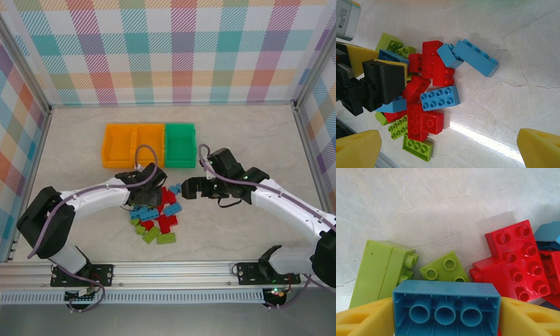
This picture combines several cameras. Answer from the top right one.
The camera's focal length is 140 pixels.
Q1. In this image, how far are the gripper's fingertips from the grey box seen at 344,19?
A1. Approx. 6.4 in

